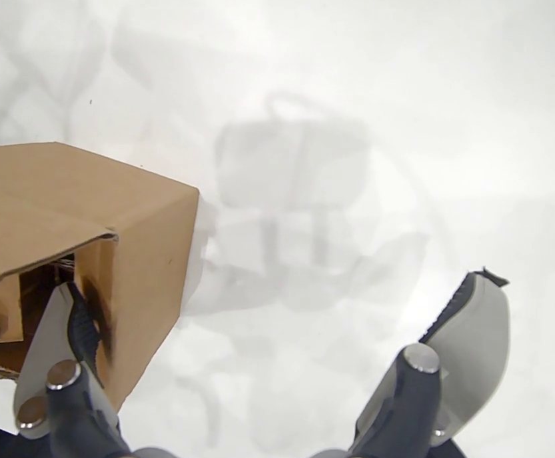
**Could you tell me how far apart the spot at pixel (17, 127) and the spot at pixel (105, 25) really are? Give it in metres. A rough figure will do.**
approx 0.07 metres

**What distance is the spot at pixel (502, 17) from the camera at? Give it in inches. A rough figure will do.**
Close to 5 inches.

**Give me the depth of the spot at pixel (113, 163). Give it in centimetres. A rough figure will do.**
Depth: 15 centimetres.

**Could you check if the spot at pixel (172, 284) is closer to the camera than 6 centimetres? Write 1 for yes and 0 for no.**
0

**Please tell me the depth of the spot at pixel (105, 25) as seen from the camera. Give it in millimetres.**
Maybe 145 millimetres.

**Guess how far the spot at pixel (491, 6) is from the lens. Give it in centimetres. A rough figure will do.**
Roughly 14 centimetres.

